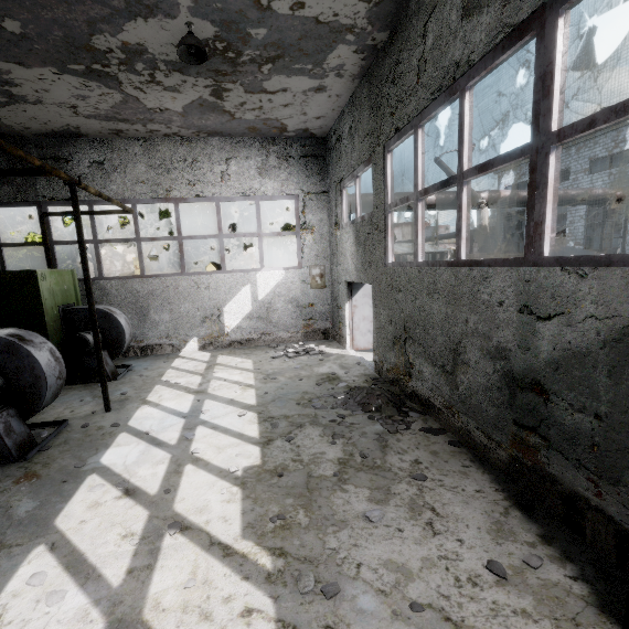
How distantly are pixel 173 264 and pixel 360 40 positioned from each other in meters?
48.9

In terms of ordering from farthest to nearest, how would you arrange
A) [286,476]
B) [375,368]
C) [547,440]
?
[375,368], [286,476], [547,440]

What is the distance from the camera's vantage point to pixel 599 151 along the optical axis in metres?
27.4

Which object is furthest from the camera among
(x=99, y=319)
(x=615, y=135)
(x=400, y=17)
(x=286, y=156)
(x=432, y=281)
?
(x=615, y=135)

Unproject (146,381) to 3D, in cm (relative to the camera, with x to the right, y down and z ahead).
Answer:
(-438, 175, 895)

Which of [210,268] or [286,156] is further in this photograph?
[210,268]

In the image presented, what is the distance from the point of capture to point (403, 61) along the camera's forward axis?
6.37 meters

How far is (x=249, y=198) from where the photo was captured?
11874 mm

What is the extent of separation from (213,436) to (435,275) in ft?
14.8

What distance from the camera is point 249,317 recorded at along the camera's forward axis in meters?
12.3

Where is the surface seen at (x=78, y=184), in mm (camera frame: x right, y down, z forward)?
(-4353, -2374, 6440)

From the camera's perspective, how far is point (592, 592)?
2.90 m

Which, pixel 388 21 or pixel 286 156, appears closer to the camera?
pixel 388 21

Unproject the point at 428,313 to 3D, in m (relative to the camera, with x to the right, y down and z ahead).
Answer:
(1.92, 0.01, 6.06)

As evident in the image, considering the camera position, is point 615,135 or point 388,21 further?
point 615,135

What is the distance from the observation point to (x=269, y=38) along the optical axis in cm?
669

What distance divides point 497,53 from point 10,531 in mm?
7731

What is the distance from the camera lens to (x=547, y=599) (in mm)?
2836

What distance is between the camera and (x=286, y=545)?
3.45 meters

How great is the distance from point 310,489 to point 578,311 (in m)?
3.47

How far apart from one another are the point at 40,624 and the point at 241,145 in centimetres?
1193

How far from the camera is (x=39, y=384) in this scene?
5.65m

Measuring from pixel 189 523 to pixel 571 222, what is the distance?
35754mm
